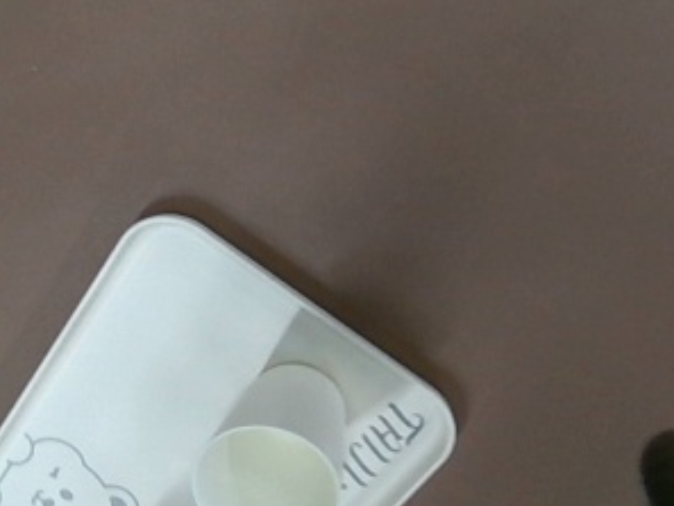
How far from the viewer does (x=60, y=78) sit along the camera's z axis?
1.520 ft

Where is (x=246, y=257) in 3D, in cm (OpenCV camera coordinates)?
(-5.0, 0.2, 48.3)

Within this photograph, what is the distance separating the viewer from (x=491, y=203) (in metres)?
0.453

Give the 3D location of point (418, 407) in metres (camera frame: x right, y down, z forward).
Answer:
(0.046, 0.088, 0.501)

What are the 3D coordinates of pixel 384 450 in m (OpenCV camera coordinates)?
(0.028, 0.116, 0.517)

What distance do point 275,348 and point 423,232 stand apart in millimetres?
110

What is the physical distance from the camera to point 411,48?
1.410 feet

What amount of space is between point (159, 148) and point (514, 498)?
286 millimetres

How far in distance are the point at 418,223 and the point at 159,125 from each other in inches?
5.75

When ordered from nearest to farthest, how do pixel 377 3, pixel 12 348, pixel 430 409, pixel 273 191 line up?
1. pixel 377 3
2. pixel 273 191
3. pixel 430 409
4. pixel 12 348

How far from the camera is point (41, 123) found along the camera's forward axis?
0.474 metres

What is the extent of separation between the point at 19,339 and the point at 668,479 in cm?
45.8

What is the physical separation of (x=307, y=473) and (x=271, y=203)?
0.466 ft

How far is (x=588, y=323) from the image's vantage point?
46.9cm

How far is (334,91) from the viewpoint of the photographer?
0.444 meters

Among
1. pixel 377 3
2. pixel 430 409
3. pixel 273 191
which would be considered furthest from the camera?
pixel 430 409

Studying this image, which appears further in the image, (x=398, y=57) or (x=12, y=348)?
(x=12, y=348)

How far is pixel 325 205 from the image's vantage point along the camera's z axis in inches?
18.41

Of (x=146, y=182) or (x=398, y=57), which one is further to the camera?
(x=146, y=182)

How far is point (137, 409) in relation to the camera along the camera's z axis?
20.97 inches

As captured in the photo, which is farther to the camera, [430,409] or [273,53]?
[430,409]

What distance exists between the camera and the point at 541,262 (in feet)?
1.511

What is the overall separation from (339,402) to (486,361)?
8.6cm
